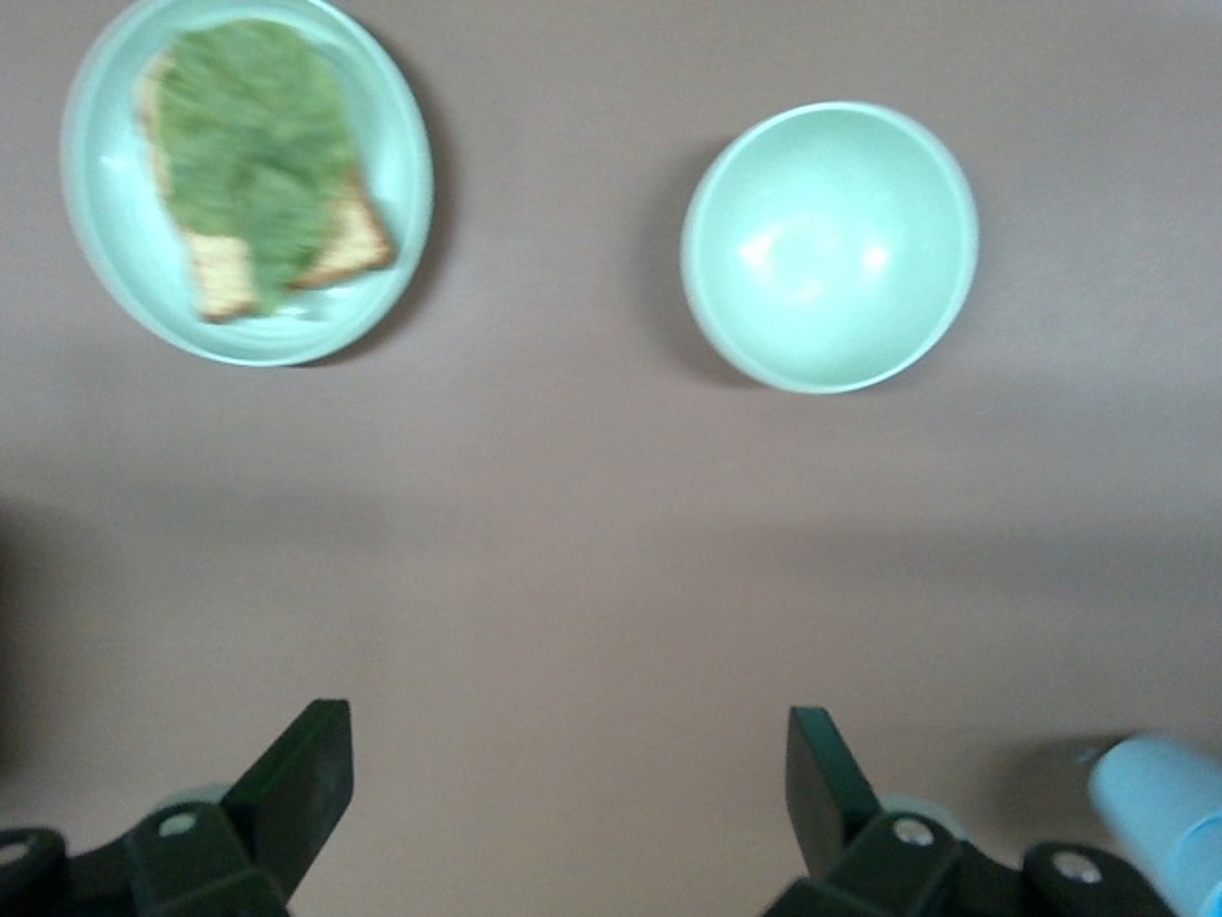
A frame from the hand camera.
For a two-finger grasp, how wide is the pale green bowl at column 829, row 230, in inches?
5.4 in
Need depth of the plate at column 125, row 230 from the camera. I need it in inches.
16.4 in
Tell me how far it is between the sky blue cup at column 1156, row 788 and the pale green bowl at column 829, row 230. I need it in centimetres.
35.0 cm
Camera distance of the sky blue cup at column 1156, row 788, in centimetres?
39.8 cm
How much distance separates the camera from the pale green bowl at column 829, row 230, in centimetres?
39.5 cm
